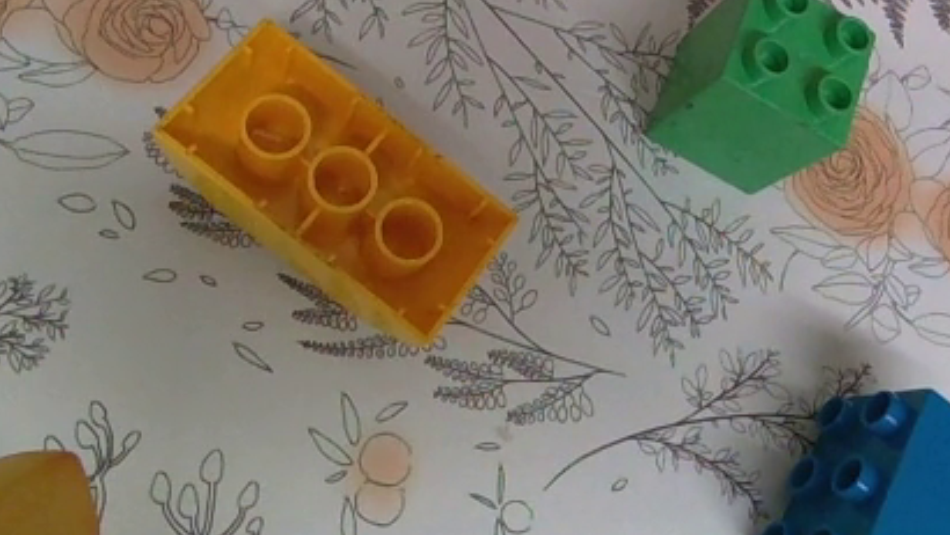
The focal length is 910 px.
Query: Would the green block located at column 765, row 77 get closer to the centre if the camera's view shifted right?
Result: Yes.
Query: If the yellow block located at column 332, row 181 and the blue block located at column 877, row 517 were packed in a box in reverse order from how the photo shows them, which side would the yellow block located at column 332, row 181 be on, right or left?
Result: Right.
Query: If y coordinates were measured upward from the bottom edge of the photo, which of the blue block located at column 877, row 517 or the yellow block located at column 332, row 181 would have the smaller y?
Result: The blue block.
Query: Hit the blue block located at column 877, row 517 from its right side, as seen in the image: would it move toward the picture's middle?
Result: Yes.
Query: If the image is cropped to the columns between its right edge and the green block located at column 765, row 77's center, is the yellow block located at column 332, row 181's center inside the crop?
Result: No.
